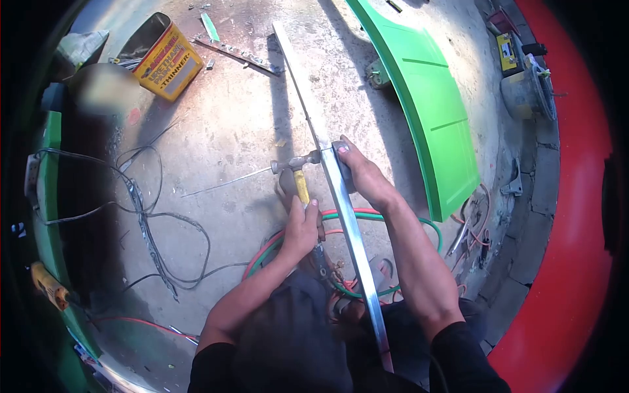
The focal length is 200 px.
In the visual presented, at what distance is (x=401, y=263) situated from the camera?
0.983 ft

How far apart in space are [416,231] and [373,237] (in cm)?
35.4

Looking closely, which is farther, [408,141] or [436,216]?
[408,141]

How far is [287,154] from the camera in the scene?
1.754ft

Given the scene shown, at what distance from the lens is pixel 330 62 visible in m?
0.494

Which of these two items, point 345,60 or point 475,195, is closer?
point 345,60

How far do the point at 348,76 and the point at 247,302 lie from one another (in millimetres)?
644

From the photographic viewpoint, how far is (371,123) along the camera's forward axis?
0.554 metres

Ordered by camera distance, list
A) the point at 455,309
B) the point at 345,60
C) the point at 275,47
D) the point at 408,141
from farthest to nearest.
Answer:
the point at 408,141 > the point at 345,60 > the point at 275,47 > the point at 455,309

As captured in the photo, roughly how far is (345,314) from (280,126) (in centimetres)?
64.1

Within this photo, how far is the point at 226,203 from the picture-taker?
1.753 ft

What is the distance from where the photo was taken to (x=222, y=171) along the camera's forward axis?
0.514 m

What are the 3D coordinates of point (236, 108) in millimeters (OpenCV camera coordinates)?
(-211, -271, 486)

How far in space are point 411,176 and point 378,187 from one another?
1.262ft

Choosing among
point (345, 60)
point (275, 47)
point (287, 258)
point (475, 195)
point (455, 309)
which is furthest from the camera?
point (475, 195)

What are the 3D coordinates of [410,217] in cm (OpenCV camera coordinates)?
(15.5, 2.1, 28.9)

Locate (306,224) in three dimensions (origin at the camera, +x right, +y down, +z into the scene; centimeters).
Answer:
(-0.9, 3.6, 37.0)

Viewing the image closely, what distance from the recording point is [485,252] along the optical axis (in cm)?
74.0

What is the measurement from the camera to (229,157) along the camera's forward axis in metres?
0.511

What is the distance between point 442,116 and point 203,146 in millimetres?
731

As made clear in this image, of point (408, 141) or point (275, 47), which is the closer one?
point (275, 47)

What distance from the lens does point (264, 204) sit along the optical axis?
556 millimetres

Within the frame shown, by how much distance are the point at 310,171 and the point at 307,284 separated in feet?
1.043
